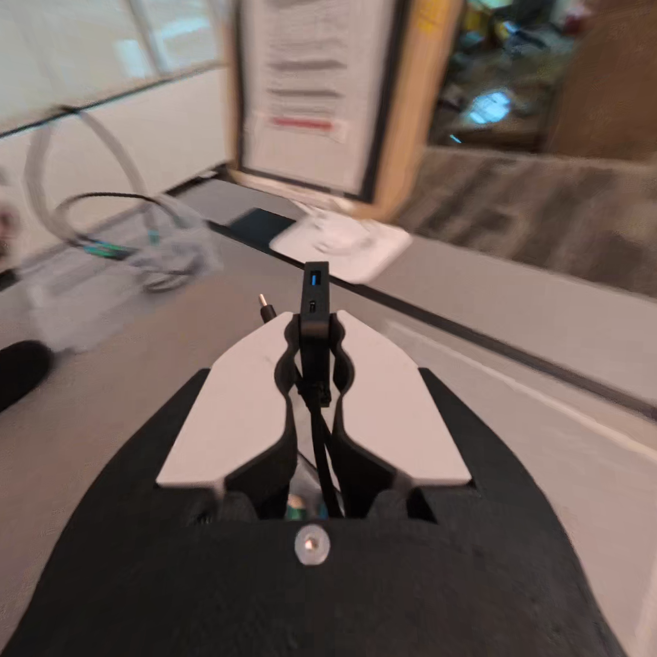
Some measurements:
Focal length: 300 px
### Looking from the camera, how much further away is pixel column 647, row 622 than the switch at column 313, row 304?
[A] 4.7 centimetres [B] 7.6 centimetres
B

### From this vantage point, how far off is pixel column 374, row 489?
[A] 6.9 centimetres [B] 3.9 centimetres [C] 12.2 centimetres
A

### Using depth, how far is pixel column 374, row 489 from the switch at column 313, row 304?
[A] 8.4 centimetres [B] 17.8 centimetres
A

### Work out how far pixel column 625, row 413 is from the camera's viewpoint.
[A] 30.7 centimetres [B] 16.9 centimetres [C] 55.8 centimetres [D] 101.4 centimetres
A

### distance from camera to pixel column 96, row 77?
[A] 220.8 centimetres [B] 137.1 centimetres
A

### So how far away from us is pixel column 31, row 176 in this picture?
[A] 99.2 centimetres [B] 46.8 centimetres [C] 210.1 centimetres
C

